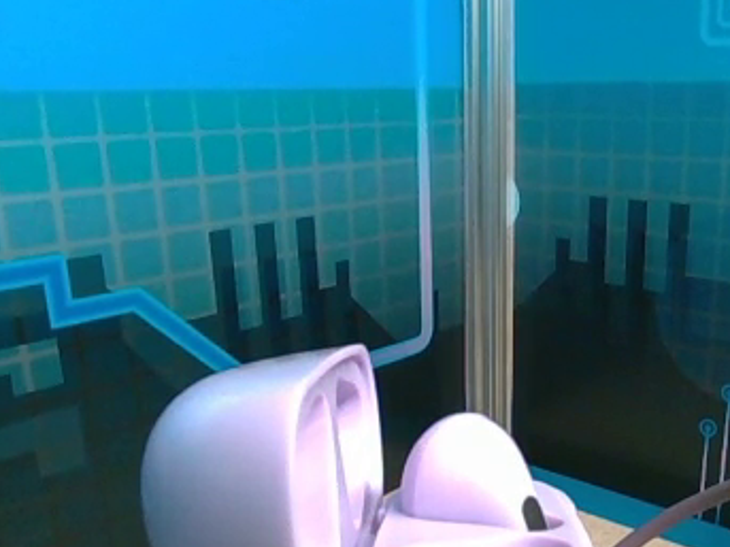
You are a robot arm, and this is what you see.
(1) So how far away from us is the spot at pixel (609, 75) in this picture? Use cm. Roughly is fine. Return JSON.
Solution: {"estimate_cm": 77}
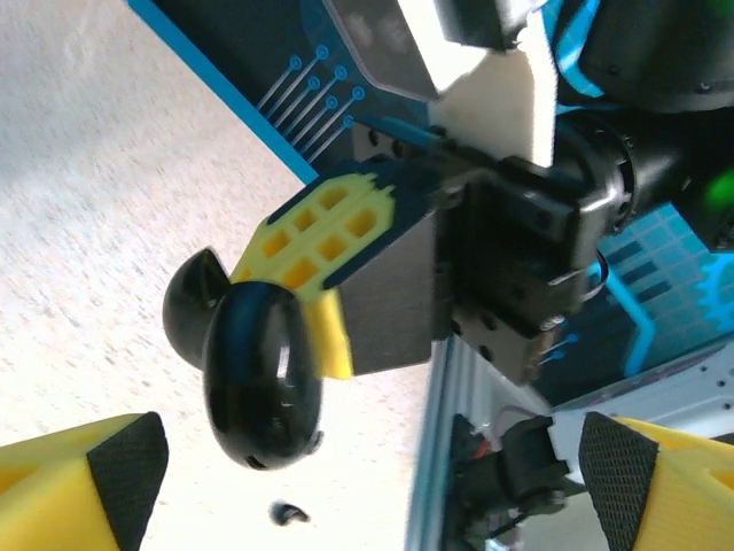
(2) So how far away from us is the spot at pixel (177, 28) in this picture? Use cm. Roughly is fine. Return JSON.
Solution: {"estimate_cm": 65}
